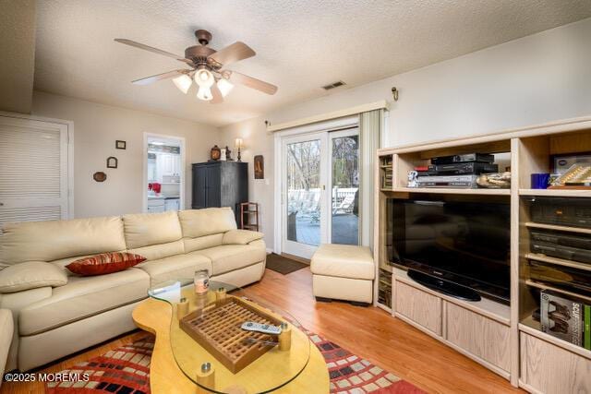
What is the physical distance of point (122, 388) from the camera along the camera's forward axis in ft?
4.84

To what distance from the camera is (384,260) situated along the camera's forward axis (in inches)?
98.1

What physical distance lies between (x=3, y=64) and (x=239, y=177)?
10.1 ft

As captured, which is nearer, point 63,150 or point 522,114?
point 522,114

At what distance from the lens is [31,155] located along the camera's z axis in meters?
3.49

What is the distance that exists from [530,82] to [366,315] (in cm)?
250

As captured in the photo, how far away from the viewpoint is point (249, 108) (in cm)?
422

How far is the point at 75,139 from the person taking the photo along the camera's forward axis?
379cm

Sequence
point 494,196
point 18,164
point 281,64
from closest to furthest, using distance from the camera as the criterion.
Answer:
point 494,196 → point 281,64 → point 18,164

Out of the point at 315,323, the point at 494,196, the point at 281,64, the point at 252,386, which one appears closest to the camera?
the point at 252,386

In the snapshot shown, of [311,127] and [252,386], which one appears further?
[311,127]

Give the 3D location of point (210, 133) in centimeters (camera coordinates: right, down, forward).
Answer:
(-183, -136, 538)

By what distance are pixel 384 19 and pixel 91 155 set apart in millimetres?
4419

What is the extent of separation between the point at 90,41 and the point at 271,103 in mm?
2287

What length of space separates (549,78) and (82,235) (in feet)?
13.8

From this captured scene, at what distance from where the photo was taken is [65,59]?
2.59 m

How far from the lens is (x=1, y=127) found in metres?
3.30

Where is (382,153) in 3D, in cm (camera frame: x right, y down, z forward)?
(84, -42, 243)

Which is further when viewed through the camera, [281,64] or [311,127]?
[311,127]

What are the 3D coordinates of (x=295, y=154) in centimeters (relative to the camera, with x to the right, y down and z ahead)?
(1, -70, 417)

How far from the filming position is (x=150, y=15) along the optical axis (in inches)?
75.5

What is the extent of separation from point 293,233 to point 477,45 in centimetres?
332

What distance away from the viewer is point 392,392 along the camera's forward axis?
1460 mm
